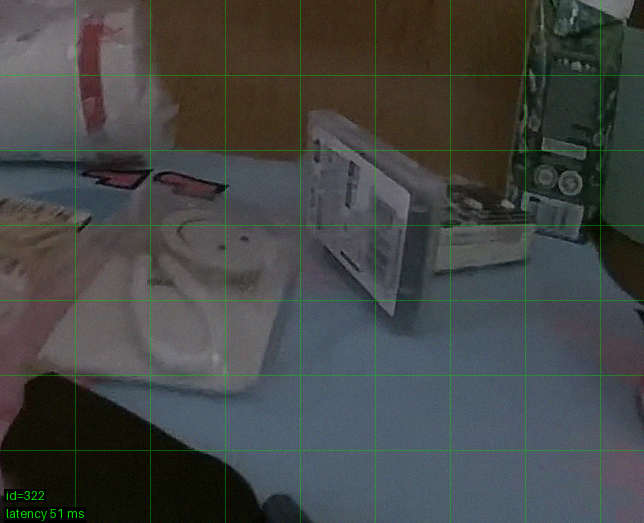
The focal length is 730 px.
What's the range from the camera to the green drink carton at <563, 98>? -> 32.9 centimetres.
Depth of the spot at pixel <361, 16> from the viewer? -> 39.9 centimetres.
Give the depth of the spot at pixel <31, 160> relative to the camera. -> 34.4 centimetres.
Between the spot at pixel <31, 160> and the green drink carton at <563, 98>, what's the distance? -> 26.3 centimetres.
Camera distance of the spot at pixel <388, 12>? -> 39.5 centimetres.
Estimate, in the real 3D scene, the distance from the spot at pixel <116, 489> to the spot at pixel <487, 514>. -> 9.3 centimetres.
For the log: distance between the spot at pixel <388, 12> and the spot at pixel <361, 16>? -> 1.6 centimetres.
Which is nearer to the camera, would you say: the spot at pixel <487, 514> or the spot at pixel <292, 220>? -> The spot at pixel <487, 514>.
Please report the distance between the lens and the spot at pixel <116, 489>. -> 12.9 centimetres.
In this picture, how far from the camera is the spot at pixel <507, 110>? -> 40.5 centimetres.
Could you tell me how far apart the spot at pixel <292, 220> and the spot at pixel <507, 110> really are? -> 16.6 centimetres.
